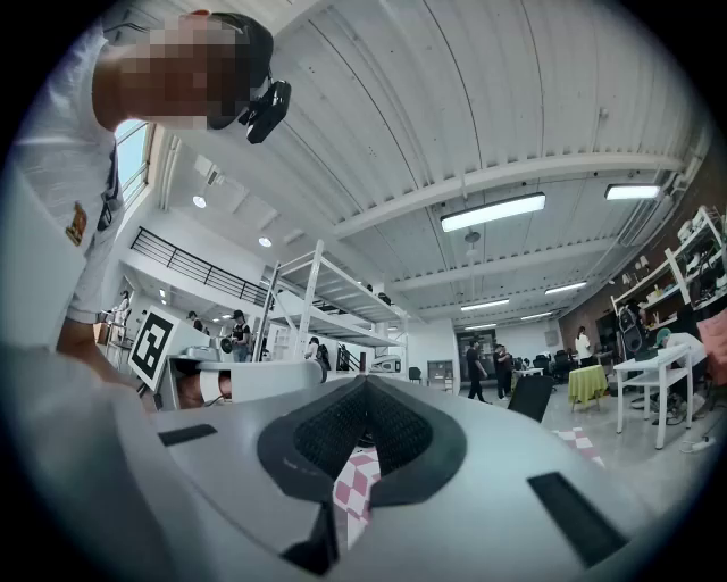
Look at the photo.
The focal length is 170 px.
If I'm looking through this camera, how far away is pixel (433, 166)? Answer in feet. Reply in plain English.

I'd estimate 4.9ft.

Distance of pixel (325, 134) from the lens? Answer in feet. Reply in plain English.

I'd estimate 4.2ft.

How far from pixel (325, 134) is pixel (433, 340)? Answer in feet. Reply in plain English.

Best guess: 20.8ft.

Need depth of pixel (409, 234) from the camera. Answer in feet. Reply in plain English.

About 8.2ft.

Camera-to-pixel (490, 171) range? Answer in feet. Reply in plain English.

I'd say 4.4ft.

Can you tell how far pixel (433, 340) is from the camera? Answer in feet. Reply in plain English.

About 19.3ft from the camera.

